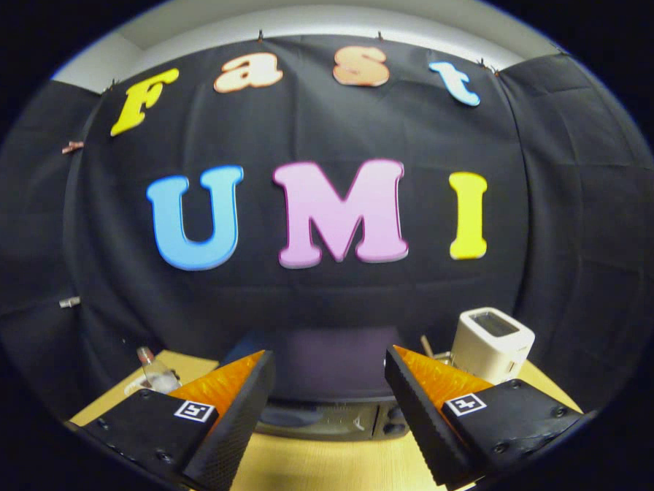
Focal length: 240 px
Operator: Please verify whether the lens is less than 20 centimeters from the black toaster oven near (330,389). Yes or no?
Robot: No.
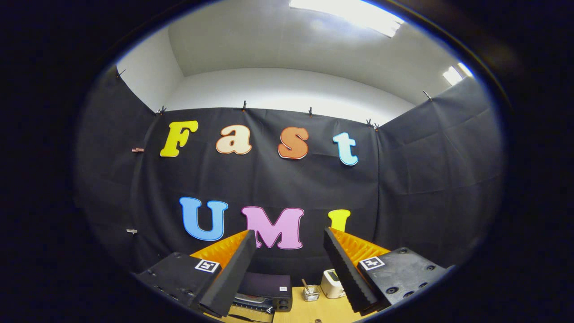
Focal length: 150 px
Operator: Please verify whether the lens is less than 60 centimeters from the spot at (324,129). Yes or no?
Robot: No.
